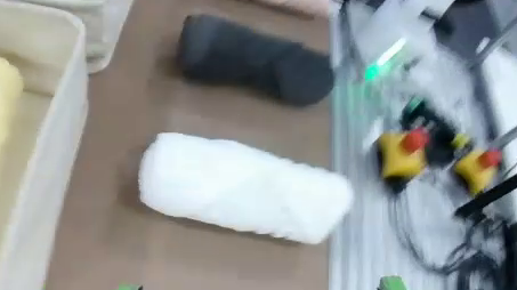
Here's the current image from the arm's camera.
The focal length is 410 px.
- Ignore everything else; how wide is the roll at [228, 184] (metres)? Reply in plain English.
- Around 0.09 m across.
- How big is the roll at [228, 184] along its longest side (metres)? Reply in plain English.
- close to 0.22 m
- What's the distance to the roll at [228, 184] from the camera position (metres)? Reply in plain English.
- That's 0.40 m.
